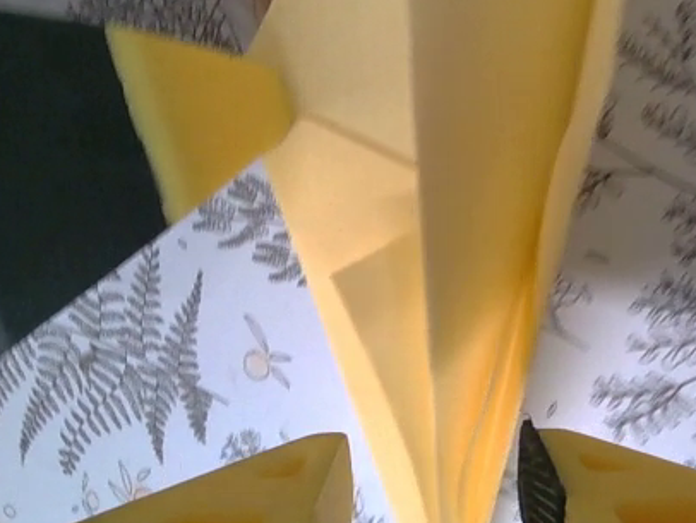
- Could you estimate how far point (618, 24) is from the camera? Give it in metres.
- 0.13 m
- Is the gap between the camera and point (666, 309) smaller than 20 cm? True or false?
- True
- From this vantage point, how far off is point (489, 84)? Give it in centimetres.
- 14 cm
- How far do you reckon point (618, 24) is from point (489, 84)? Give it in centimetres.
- 3 cm
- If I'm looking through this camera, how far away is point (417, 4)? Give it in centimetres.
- 14 cm
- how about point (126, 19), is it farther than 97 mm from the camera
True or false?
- True
